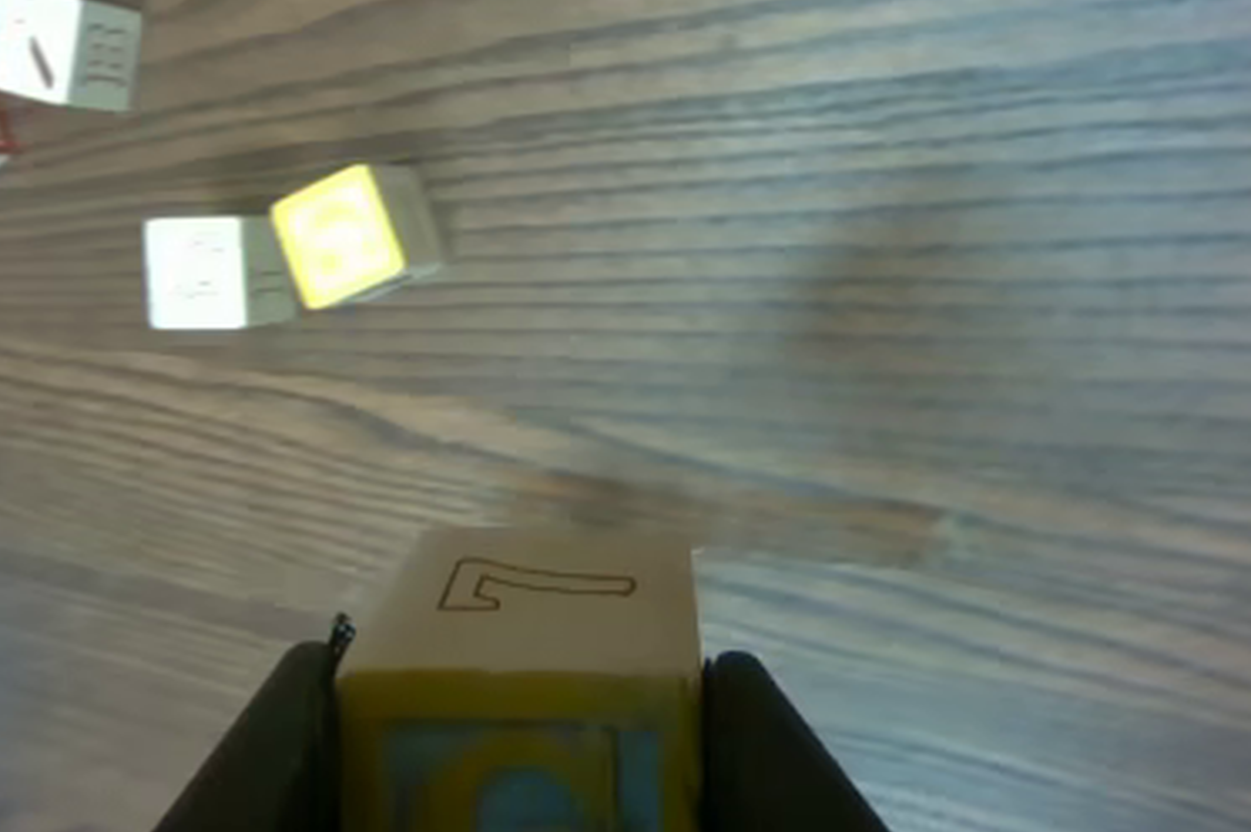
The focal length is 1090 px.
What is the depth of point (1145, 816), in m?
0.259
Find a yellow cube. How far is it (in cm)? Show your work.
Position in the image: (350, 219)
Endpoints: (289, 259), (427, 207)
Span in pixels = √((427 − 289)² + (259 − 207)²) = 147 px
Actual span ≈ 3.9 cm
Depth = focal length × actual span / span in pixels = 1090 × 3.9 / 147 = 28.9 cm
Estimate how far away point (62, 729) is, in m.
0.364
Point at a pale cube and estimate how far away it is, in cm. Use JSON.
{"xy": [58, 45], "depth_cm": 30.4}
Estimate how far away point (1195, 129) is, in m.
0.243
